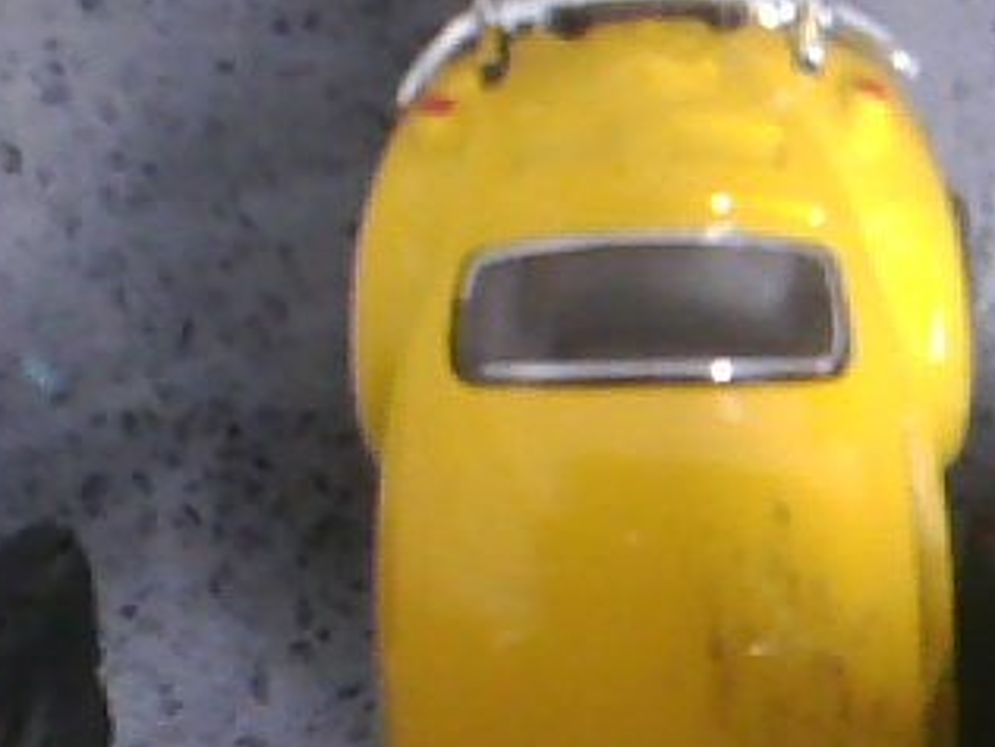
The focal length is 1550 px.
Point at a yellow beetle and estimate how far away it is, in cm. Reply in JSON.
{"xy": [659, 326], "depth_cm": 8.9}
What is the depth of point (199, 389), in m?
0.13
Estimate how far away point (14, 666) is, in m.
0.09
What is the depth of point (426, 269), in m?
0.10
